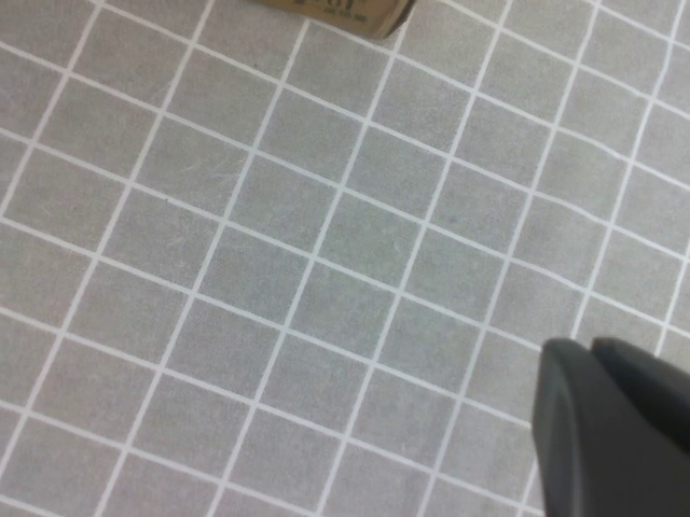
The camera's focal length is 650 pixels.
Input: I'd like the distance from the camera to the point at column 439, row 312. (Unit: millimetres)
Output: 340 mm
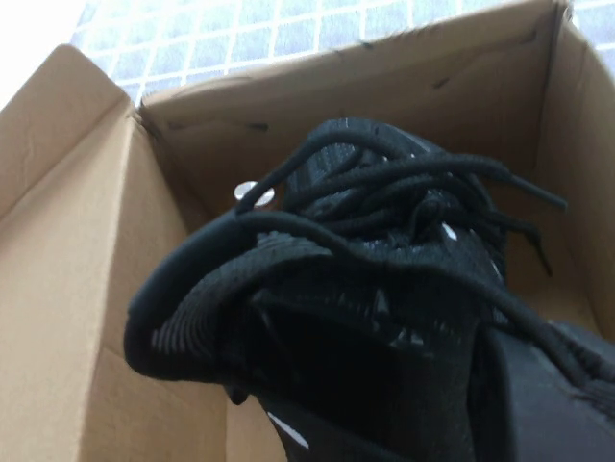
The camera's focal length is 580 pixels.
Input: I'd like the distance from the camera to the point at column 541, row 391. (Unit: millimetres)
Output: 81 mm
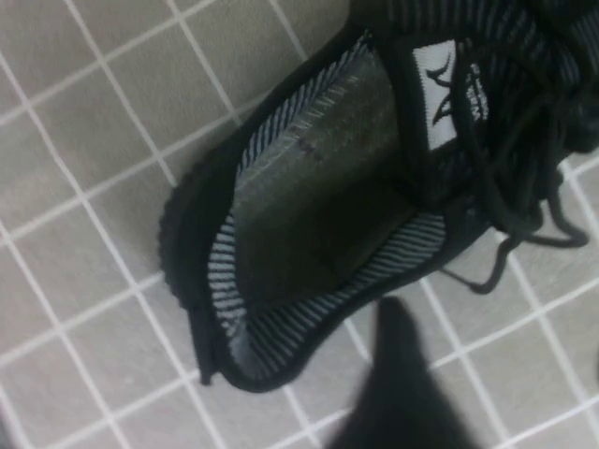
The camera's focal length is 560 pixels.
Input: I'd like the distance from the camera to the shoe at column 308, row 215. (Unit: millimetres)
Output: 250 mm
